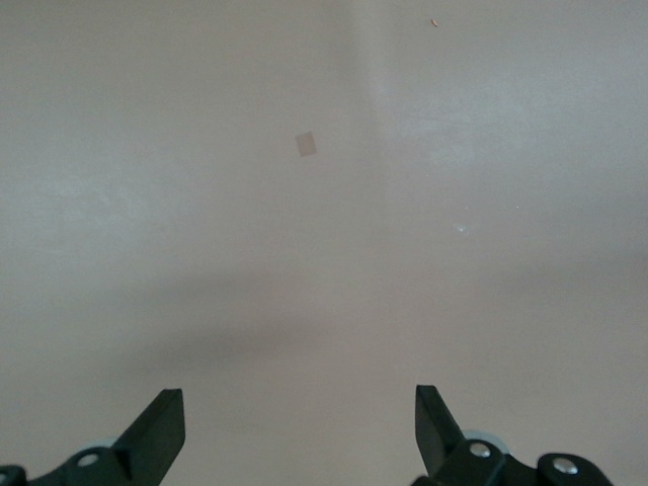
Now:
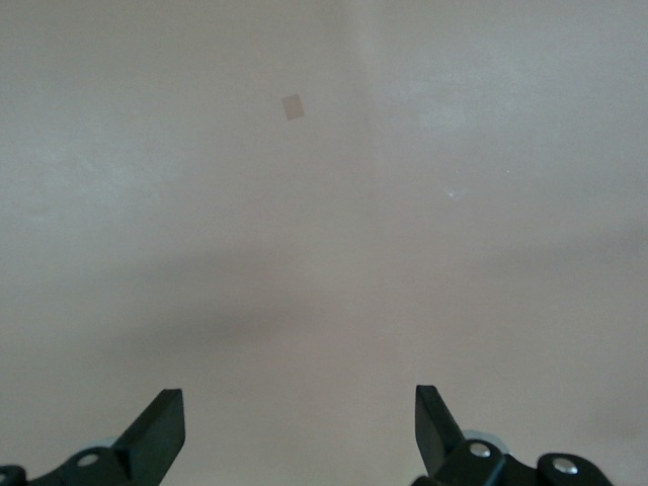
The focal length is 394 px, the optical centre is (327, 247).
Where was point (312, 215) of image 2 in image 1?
[323, 249]
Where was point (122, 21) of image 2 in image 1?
[143, 64]
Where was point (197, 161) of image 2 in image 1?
[212, 196]
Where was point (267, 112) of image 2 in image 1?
[281, 149]
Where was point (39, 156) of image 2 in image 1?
[59, 190]
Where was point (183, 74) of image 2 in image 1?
[200, 112]
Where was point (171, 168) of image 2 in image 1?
[186, 202]
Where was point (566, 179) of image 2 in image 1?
[575, 215]
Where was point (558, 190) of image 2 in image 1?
[567, 226]
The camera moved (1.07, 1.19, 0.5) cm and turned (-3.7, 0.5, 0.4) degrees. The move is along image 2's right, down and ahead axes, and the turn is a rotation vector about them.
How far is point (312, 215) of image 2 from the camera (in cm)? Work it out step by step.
Match in image 1: (323, 249)
Lens distortion: small
Corrected for the turn = (323, 249) rotated by (3.7, -0.5, -0.4) degrees = (319, 224)
Shift in y = 224 - 215 = 9 px, too small to triangulate
Estimated depth ~ 54.8 cm
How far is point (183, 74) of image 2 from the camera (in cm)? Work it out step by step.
Match in image 1: (200, 112)
Lens distortion: small
Corrected for the turn = (200, 112) rotated by (3.7, -0.5, -0.4) degrees = (192, 83)
Shift in x = 192 - 183 = 9 px, too small to triangulate
Estimated depth ~ 51.2 cm
